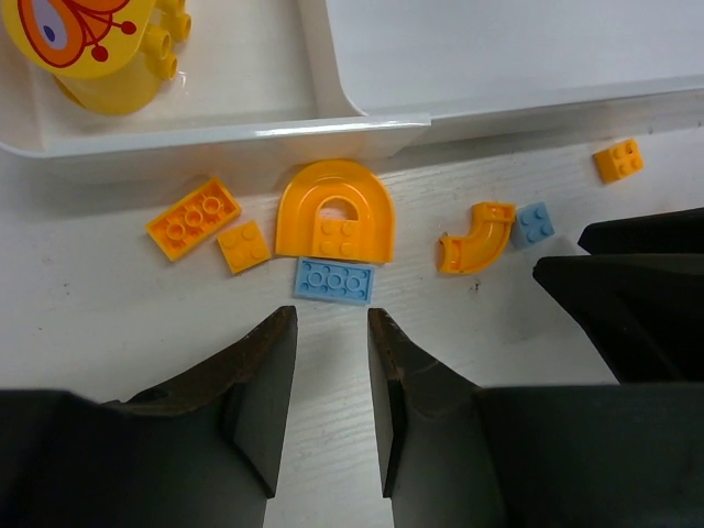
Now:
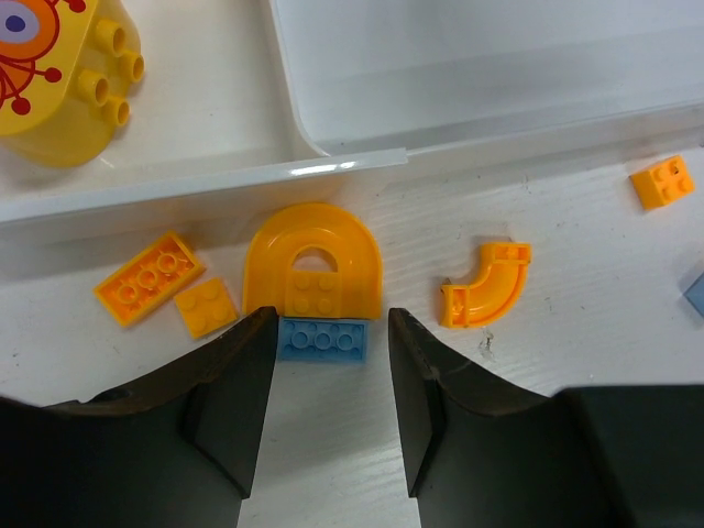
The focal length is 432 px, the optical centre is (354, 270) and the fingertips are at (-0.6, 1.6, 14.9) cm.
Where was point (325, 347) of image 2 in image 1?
[336, 287]
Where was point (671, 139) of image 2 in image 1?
[627, 125]
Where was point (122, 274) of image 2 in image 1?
[171, 213]
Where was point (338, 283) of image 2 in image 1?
[357, 230]
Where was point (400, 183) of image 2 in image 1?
[413, 147]
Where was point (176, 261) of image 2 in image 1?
[219, 204]
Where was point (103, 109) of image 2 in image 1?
[160, 63]
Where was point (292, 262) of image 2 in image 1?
[319, 210]
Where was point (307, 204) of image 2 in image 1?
[334, 160]
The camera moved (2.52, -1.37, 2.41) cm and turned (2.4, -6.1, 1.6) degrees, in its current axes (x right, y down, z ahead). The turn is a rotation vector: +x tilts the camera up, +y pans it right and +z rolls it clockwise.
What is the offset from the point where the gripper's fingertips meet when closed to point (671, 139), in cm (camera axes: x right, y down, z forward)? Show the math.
In image 1: (627, 125)
Lens distortion: small
Corrected for the turn = (627, 125) rotated by (-2.4, 6.1, -1.6) degrees = (687, 126)
Parallax in x = 687 − 671 = 16 px
Pixels from centre = 687 − 354 = 333 px
Depth = (focal length × move right − pixels from centre × move ahead) ÷ parallax = (432 × 2.52 − 333 × 2.41) ÷ 16 = (1088.64 − 802.53) ÷ 16 = 286.11 ÷ 16 = 17.9 cm
Right of the camera ≈ 13.4 cm
Down from the camera ≈ -5.5 cm
Offset = (right, down, depth) − fingertips = (13.4, -5.5, 17.9) − (-0.6, 1.6, 14.9) = (14.0, -7.1, 3.0) cm
Would the fingertips close on that exact spot? no
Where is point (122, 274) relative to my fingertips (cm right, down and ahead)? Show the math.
In image 1: (171, 213)
Lens distortion: small
Corrected for the turn = (171, 213) rotated by (-2.4, 6.1, -1.6) degrees = (223, 237)
Parallax in x = 223 − 122 = 101 px
Pixels from centre = 223 − 354 = -131 px
Depth = (focal length × move right − pixels from centre × move ahead) ÷ parallax = (432 × 2.52 − (-131) × 2.41) ÷ 101 = (1088.64 − (-315.71)) ÷ 101 = 1404.35 ÷ 101 = 13.9 cm
Right of the camera = (x − centre x) × depth ÷ focal length = (122 − 354) × 13.9 ÷ 432 = -7.5 cm
Down from the camera = (y − centre y) × depth ÷ focal length = (274 − 270) × 13.9 ÷ 432 = 0.1 cm
Offset = (right, down, depth) − fingertips = (-7.5, 0.1, 13.9) − (-0.6, 1.6, 14.9) = (-6.9, -1.5, -1.0) cm
Would the fingertips close on that exact spot? no
